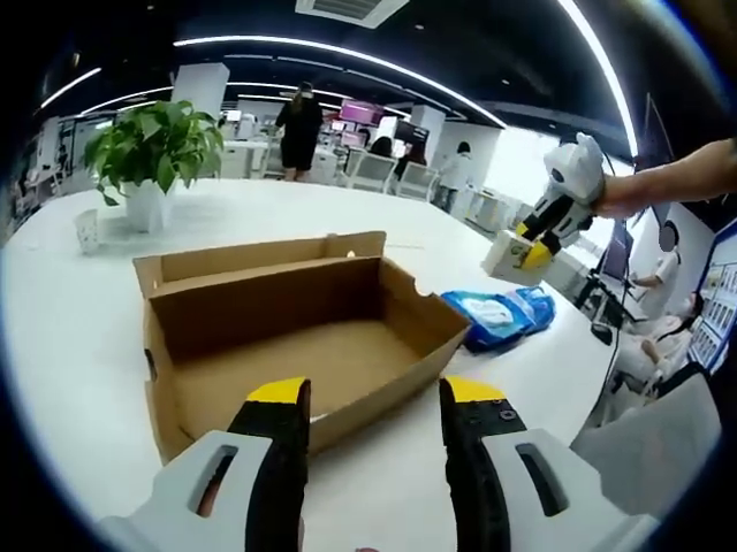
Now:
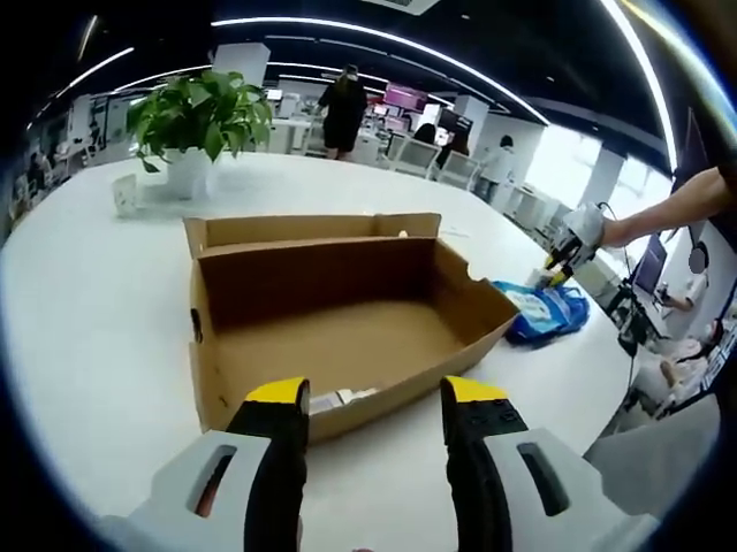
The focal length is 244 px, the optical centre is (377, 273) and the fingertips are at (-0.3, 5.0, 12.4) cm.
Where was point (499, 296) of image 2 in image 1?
[448, 308]
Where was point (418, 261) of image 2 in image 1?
[365, 281]
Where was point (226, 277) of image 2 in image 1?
[179, 313]
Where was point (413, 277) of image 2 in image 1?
[363, 297]
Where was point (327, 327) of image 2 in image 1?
[281, 353]
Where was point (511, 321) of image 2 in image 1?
[465, 332]
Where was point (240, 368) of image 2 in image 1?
[199, 399]
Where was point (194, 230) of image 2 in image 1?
[146, 269]
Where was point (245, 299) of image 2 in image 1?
[198, 333]
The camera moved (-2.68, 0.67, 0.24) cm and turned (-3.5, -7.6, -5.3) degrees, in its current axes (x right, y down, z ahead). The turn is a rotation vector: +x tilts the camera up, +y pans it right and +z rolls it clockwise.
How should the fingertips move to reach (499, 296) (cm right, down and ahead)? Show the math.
Match in image 1: (448, 308)
Lens distortion: too large to triangulate
Estimated depth ~ 25.1 cm
Right of the camera ~ 13.8 cm
Down from the camera ~ 2.6 cm
From the fingertips = (right, down, depth) - fingertips = (13.8, 2.6, 25.1) - (-0.3, 5.0, 12.4) = (14.1, -2.4, 12.7) cm
Between the fingers? no
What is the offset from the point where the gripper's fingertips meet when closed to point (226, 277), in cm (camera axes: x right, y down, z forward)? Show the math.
Match in image 1: (179, 313)
Lens distortion: too large to triangulate
Estimated depth ~ 19.5 cm
Right of the camera ~ -14.1 cm
Down from the camera ~ 0.4 cm
From the fingertips = (right, down, depth) - fingertips = (-14.1, 0.4, 19.5) - (-0.3, 5.0, 12.4) = (-13.8, -4.6, 7.1) cm
Between the fingers? no
